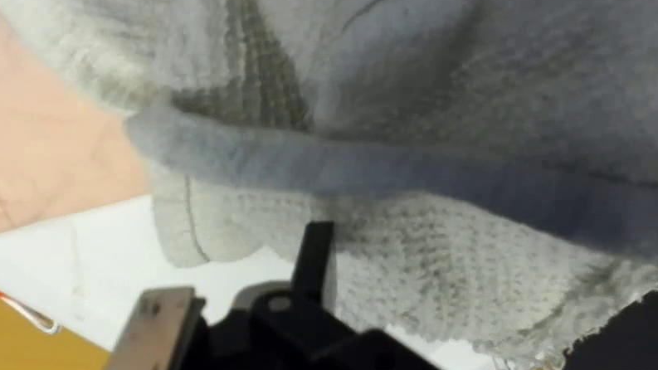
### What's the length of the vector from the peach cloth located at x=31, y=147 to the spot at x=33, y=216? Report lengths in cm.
3.2

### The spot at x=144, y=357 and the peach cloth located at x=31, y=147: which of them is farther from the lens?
peach cloth located at x=31, y=147

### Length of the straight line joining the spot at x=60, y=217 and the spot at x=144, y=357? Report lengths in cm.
18.7

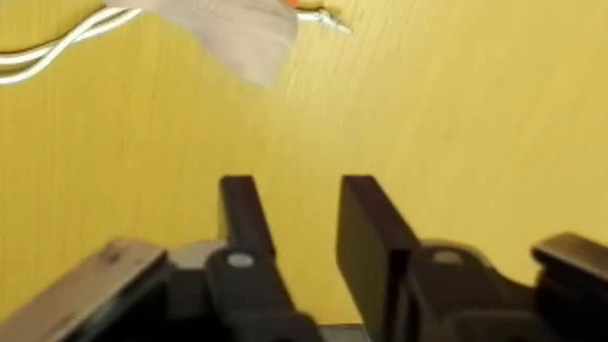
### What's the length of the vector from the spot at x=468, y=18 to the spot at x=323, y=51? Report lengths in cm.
10.9

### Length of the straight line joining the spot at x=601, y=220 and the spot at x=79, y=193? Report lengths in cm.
50.0

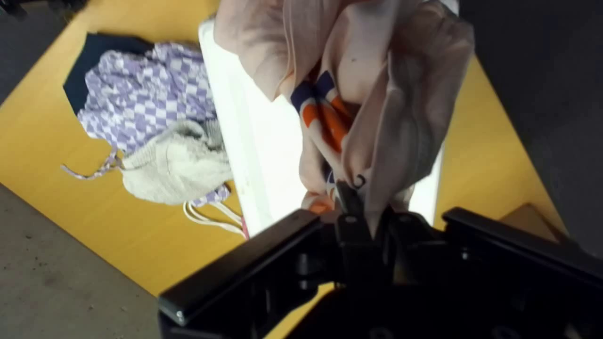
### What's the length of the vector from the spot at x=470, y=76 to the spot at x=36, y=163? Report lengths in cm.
82.5

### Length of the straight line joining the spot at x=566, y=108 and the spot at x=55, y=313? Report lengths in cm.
168.6

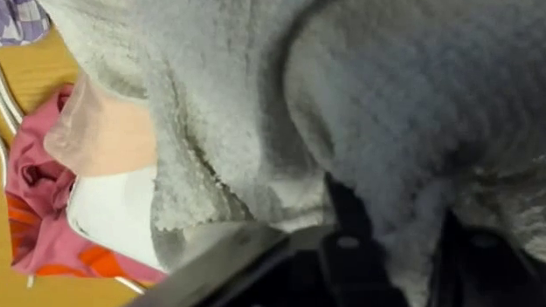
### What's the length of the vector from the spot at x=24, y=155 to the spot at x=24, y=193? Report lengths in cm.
4.0

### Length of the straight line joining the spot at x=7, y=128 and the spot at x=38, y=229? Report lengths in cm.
8.5

